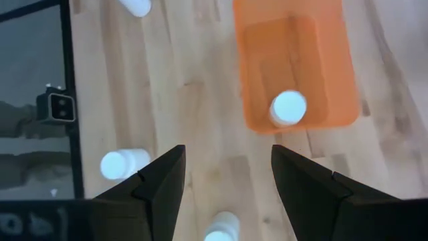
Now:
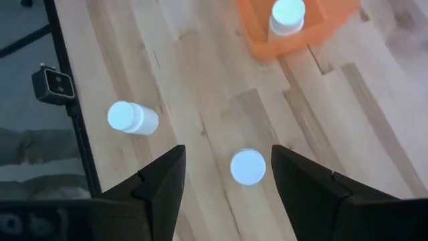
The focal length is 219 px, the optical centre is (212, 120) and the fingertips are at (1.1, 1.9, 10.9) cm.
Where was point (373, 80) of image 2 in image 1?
[359, 173]
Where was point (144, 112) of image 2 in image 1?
[137, 159]
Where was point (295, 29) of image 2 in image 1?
[293, 124]
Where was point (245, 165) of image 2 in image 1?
out of view
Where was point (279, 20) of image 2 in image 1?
[278, 114]
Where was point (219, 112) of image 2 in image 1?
[208, 169]
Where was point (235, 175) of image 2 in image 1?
out of view
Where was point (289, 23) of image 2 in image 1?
[288, 121]
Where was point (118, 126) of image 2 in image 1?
[111, 177]
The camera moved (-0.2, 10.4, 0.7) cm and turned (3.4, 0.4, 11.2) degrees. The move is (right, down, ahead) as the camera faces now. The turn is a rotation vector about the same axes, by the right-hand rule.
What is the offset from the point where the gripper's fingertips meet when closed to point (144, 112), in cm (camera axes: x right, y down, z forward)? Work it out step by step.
Match in image 1: (137, 159)
Lens distortion: small
Without the rotation = (137, 159) rotated by (-3.4, -0.4, -11.2) degrees = (145, 187)
Parallax in y = 187 - 112 = 75 px
Pixels from centre = 187 - 120 = 67 px
Depth = (focal length × move down - pixels from centre × move ahead) / parallax = (219 × 10.4 - 67 × 0.7) / 75 = (2277.6 - 46.9) / 75 = 2230.7 / 75 = 29.7 cm
Right of the camera = (x - centre x) × depth / focal length = (144 - 212) × 29.7 / 219 = -9.2 cm
Down from the camera = (y - centre y) × depth / focal length = (112 - 120) × 29.7 / 219 = -1.1 cm
From the fingertips = (right, down, depth) - fingertips = (-9.2, -1.1, 29.7) - (1.1, 1.9, 10.9) = (-10.3, -3.0, 18.8) cm
Between the fingers? no
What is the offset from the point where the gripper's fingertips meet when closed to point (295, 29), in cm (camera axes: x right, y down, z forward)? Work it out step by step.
Match in image 1: (293, 124)
Lens distortion: small
Without the rotation = (293, 124) rotated by (-3.4, -0.4, -11.2) degrees = (292, 121)
Parallax in y = 121 - 29 = 92 px
Pixels from centre = 121 - 120 = 1 px
Depth = (focal length × move down - pixels from centre × move ahead) / parallax = (219 × 10.4 - 1 × 0.7) / 92 = (2277.6 - 0.7) / 92 = 2276.9 / 92 = 24.7 cm
Right of the camera = (x - centre x) × depth / focal length = (295 - 212) × 24.7 / 219 = 9.4 cm
Down from the camera = (y - centre y) × depth / focal length = (29 - 120) × 24.7 / 219 = -10.3 cm
From the fingertips = (right, down, depth) - fingertips = (9.4, -10.3, 24.7) - (1.1, 1.9, 10.9) = (8.3, -12.2, 13.8) cm
Between the fingers? no
